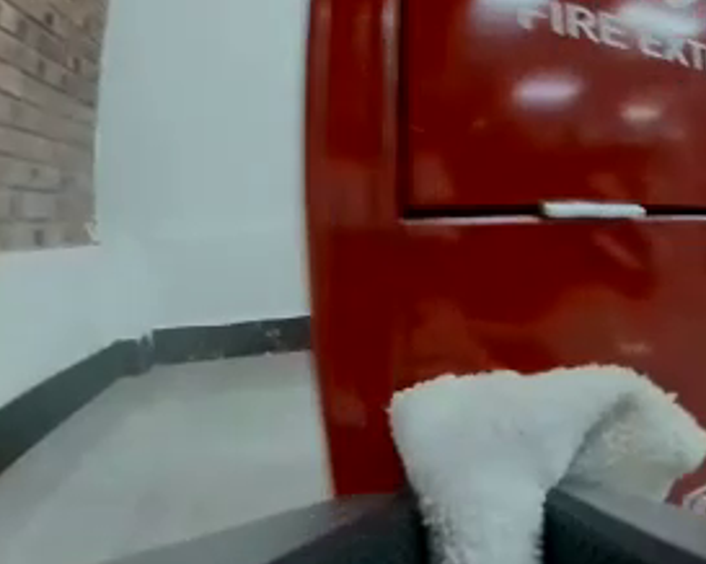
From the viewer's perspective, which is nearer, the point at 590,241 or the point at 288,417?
the point at 590,241

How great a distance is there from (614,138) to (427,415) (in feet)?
0.340

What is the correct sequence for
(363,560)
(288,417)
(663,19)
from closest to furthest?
(363,560), (663,19), (288,417)

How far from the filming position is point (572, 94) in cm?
10.7

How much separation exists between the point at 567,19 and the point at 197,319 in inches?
43.79

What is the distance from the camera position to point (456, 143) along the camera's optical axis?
0.109 metres

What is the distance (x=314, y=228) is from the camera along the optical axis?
0.101 m

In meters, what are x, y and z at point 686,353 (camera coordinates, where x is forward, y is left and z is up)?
(0.110, -0.123, -0.027)

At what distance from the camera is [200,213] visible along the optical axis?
1.060m

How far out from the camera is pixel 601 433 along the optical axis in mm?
89

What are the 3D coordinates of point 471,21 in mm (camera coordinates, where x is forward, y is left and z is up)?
(93, -28, 72)

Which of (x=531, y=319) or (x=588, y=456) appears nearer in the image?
(x=588, y=456)

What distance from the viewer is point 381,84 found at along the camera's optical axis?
0.308ft

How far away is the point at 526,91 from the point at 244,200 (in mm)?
1022

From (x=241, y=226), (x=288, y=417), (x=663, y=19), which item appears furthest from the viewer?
(x=241, y=226)

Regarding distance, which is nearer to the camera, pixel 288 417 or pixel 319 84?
pixel 319 84

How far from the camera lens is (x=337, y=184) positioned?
0.319 ft

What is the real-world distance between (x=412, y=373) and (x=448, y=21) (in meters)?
0.099

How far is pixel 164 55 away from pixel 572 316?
125.4cm

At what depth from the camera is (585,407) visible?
0.088 metres

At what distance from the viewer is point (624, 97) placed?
99 millimetres

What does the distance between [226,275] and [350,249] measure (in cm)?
103.4

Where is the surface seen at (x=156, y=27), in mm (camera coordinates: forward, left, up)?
(1003, 585, 692)
